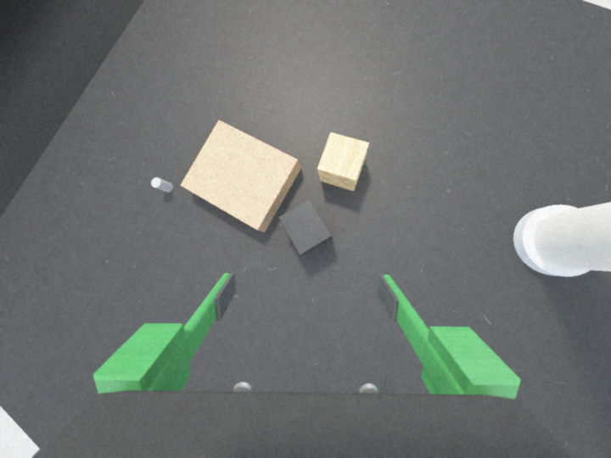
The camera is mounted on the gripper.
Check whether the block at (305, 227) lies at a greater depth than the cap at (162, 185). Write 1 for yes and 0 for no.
0
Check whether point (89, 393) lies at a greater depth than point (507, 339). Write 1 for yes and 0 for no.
1
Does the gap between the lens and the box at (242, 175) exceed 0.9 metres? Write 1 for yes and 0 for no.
0
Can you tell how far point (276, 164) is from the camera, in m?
0.355
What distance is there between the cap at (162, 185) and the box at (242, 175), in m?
0.139
